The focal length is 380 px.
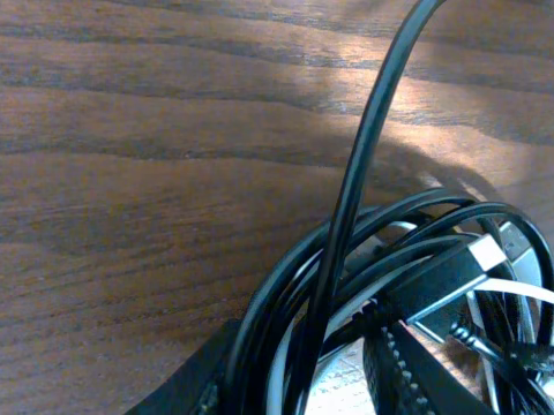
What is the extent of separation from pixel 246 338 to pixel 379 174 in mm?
59

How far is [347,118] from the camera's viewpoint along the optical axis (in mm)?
105

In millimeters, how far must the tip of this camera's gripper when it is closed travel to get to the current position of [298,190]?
39

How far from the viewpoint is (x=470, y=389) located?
12.0 centimetres

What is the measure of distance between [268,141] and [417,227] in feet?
0.150

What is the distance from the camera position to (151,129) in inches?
3.63

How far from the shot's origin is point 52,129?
87 millimetres

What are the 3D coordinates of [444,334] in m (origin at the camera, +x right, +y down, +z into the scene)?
(0.041, 0.032, 0.089)

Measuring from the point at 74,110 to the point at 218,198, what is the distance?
37mm

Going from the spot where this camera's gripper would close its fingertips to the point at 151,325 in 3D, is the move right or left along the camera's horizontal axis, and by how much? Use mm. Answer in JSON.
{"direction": "left", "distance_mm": 38}

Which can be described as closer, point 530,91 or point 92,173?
point 92,173

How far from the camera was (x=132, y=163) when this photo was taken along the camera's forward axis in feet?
0.299

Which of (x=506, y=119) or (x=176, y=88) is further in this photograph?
(x=506, y=119)

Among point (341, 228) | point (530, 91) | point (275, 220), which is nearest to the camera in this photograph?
point (341, 228)

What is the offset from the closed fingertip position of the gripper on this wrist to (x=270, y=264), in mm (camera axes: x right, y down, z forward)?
(-10, -19, 6)

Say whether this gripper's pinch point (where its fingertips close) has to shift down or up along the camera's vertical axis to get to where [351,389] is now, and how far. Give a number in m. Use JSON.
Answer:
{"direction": "down", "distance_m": 0.020}

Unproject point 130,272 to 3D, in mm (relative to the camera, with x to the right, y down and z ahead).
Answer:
(-34, 15, 92)

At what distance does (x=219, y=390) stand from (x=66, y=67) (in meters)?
0.077

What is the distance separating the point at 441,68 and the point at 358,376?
9.8 cm

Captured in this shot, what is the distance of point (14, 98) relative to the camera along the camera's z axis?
0.279ft

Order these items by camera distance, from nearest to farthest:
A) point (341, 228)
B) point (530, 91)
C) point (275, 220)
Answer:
1. point (341, 228)
2. point (275, 220)
3. point (530, 91)

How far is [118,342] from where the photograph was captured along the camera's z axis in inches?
3.62

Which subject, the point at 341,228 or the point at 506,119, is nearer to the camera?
the point at 341,228

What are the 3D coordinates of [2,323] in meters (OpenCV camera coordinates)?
(-0.059, 0.025, 0.086)

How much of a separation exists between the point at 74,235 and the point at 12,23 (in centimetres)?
4.7

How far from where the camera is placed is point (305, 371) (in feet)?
0.269

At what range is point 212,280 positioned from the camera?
0.097 meters
